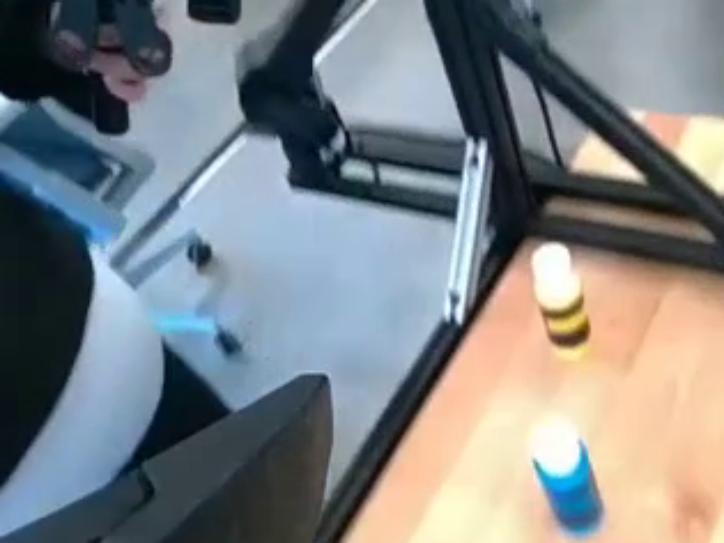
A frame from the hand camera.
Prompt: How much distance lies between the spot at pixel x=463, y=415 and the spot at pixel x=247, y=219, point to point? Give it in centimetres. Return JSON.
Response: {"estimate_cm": 176.2}

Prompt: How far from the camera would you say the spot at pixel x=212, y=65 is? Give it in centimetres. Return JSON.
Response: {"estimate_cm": 301.2}

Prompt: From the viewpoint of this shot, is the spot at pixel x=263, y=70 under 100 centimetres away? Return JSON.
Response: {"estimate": true}

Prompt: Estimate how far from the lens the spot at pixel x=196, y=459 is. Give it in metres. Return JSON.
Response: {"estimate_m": 0.081}

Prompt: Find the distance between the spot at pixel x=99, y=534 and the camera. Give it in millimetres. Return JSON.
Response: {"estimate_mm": 66}

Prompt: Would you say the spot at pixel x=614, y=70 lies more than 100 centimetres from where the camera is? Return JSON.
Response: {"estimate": true}

